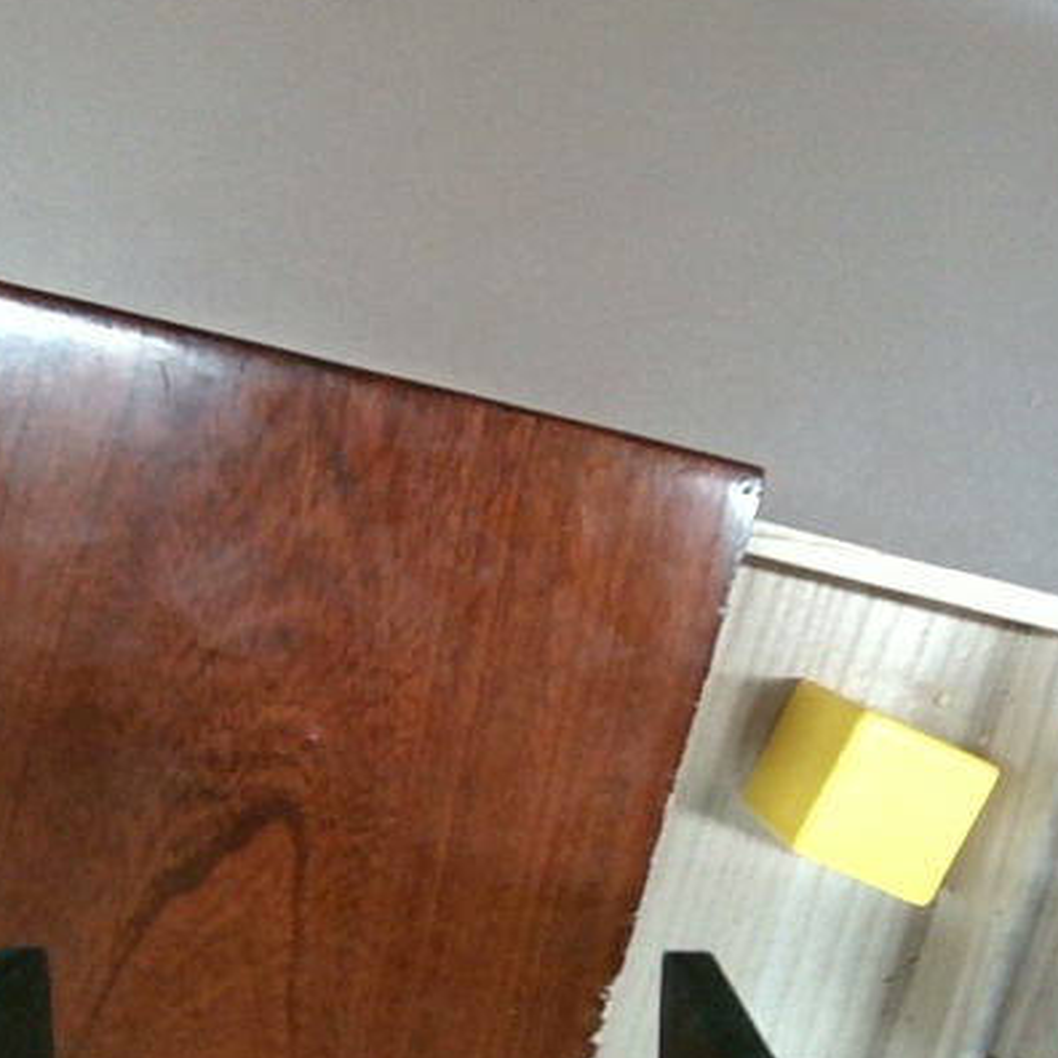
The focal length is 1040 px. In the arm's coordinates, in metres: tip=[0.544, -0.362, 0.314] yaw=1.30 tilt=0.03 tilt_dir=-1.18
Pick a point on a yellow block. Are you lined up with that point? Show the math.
Yellow block: pixel (866, 794)
Spot straight below the gripper: (391, 803)
Error right in the image ≈ 0.142 m
Error up in the image ≈ -0.012 m
Image right, in the arm's axes = (cos(yaw), sin(yaw)) = (cos(1.30), sin(1.30)) = (0.267, 0.964)
Image up, in the arm's axes = (-sin(yaw), cos(yaw)) = (-0.964, 0.267)
Move = error right · image right + error up · image up = 0.142 · (0.267, 0.964) + (-0.012) · (-0.964, 0.267) = (0.049, 0.134) m
Target = tip + move = (0.544, -0.362) + (0.049, 0.134) = (0.593, -0.228) m
Distance to move = √(0.049² + 0.134²) = 0.143 m
Lined up (within 0.02 m)? 0.143 ≥ 0.02, so no
